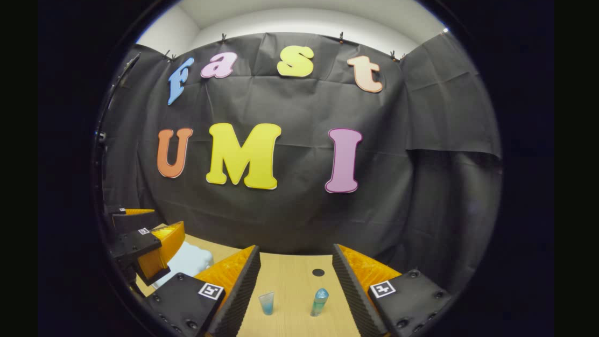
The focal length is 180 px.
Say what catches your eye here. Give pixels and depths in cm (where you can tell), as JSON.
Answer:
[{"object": "desk", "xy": [296, 266], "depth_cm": 65.3}, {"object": "bottle", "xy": [319, 302]}, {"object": "suitcase", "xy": [188, 261]}, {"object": "small cup", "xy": [266, 303]}]

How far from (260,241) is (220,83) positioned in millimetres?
954

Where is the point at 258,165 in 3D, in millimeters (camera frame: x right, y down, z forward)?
(-182, -18, 730)

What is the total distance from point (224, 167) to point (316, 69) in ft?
2.385

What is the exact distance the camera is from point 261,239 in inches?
29.45

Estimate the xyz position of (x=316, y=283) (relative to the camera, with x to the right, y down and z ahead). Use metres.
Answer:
(0.068, 0.522, 0.526)

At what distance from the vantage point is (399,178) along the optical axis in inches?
30.66

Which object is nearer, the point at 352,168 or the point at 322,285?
the point at 322,285

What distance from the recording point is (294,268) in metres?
0.637

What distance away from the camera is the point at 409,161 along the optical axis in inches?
30.83

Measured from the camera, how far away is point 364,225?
76.2cm

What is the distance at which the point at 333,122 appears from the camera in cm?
73.9

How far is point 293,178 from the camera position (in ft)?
2.388

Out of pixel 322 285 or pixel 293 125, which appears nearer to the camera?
pixel 322 285

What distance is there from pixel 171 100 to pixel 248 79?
1.885 feet

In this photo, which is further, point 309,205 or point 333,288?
point 309,205

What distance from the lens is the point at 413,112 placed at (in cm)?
75.8

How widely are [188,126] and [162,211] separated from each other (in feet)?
2.046
